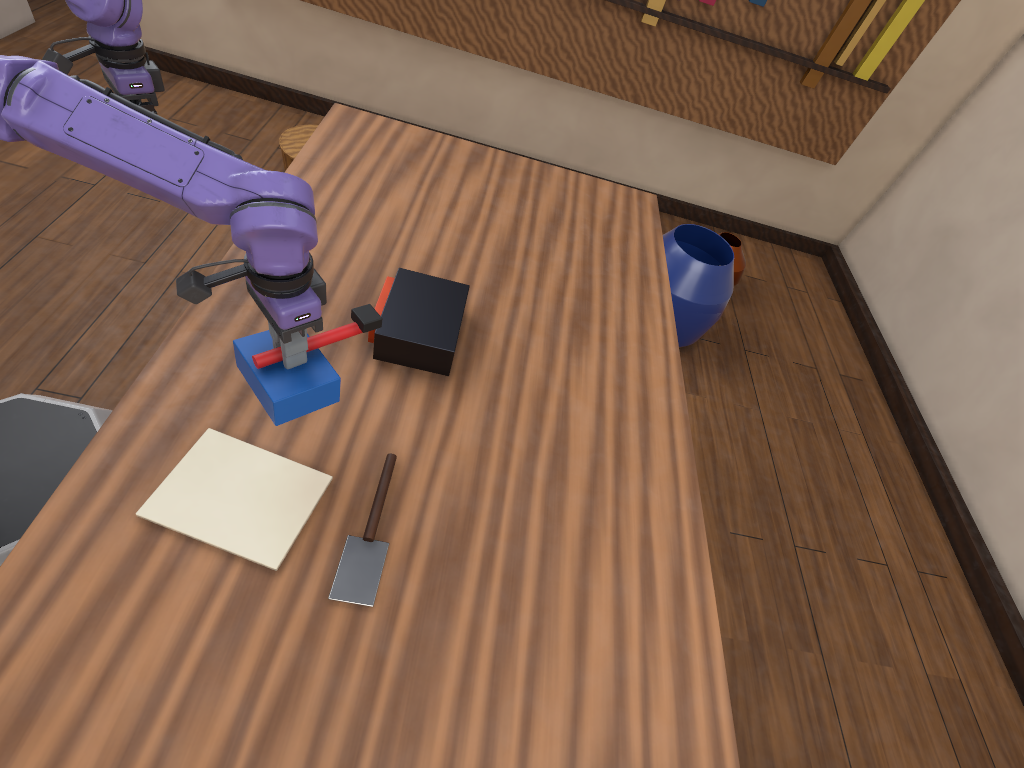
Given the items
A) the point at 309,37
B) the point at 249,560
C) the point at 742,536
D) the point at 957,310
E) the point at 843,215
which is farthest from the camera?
the point at 843,215

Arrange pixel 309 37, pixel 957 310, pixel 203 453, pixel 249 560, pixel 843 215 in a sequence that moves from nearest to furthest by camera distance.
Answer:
pixel 249 560 → pixel 203 453 → pixel 957 310 → pixel 309 37 → pixel 843 215

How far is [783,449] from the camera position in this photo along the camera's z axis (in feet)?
7.416

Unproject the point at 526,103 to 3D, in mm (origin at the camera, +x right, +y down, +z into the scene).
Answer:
(78, -1503, 2860)

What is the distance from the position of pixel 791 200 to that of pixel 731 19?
1.116 meters

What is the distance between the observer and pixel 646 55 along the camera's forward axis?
101.39 inches

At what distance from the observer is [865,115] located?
268.6 cm

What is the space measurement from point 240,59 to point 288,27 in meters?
0.350

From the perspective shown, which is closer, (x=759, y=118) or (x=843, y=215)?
(x=759, y=118)

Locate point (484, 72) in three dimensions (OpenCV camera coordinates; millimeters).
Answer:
(-142, -1612, 2762)

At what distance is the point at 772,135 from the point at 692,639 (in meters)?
2.848

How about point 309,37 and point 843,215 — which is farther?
point 843,215

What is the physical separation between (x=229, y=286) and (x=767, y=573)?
1.873 m

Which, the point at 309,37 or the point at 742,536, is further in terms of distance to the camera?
the point at 309,37

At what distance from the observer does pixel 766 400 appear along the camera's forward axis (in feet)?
7.952

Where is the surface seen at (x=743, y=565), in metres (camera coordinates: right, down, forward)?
(0.810, 0.635, 1.868)

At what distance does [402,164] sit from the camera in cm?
136.2

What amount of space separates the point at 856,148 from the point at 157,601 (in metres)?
3.541

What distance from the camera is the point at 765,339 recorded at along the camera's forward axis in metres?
2.704

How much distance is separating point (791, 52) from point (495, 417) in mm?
2620

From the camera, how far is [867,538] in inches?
81.68

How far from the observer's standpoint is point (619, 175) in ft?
10.230

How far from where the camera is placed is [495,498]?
0.848 m
